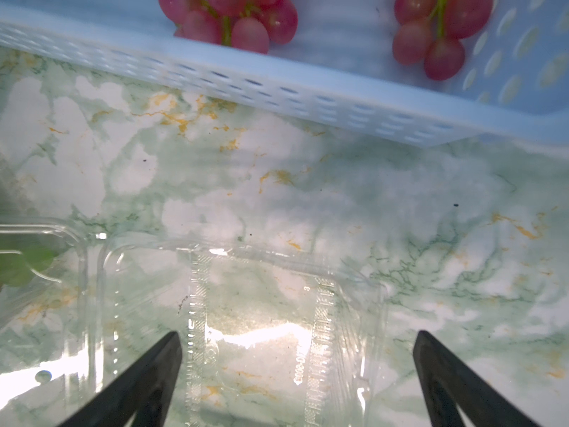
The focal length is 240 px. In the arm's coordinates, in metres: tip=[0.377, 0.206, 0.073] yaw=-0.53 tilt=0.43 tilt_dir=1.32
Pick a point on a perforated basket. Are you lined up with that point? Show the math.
Perforated basket: at (535, 86)
Where the gripper would land: (303, 287)
Offset right in the image ≈ 0.077 m
Offset up in the image ≈ 0.088 m
Image right, in the arm's axes = (cos(yaw), sin(yaw)) = (cos(-0.53), sin(-0.53)) = (0.863, -0.506)
Image up, in the arm's axes = (-sin(yaw), cos(yaw)) = (0.506, 0.863)
Move = offset right · image right + offset up · image up = 0.077 · (0.863, -0.506) + 0.088 · (0.506, 0.863) = (0.111, 0.037) m
New position = tip + move = (0.377, 0.206) + (0.111, 0.037) = (0.488, 0.243) m
Distance to move = √(0.111² + 0.037²) = 0.117 m
Lined up (within 0.02 m)? 0.117 ≥ 0.02, so no
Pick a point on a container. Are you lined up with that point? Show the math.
Container: at (278, 322)
Where the gripper would land: (303, 287)
Offset right in the image ≈ -0.016 m
Offset up in the image ≈ -0.023 m
Image right, in the arm's axes = (cos(yaw), sin(yaw)) = (cos(-0.53), sin(-0.53)) = (0.863, -0.506)
Image up, in the arm's axes = (-sin(yaw), cos(yaw)) = (0.506, 0.863)
Move = offset right · image right + offset up · image up = -0.016 · (0.863, -0.506) + (-0.023) · (0.506, 0.863) = (-0.025, -0.012) m
New position = tip + move = (0.377, 0.206) + (-0.025, -0.012) = (0.352, 0.194) m
Distance to move = √((-0.025)² + (-0.012)²) = 0.028 m
Lined up (within 0.02 m)? 0.028 ≥ 0.02, so no
